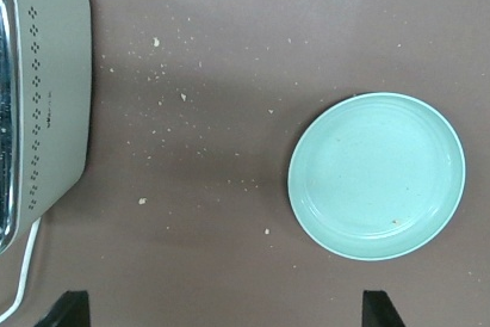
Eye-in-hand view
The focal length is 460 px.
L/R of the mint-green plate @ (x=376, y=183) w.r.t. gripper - right
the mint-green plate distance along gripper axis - 14.4 inches
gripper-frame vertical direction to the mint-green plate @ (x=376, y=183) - down
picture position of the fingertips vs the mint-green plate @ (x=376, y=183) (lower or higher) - lower
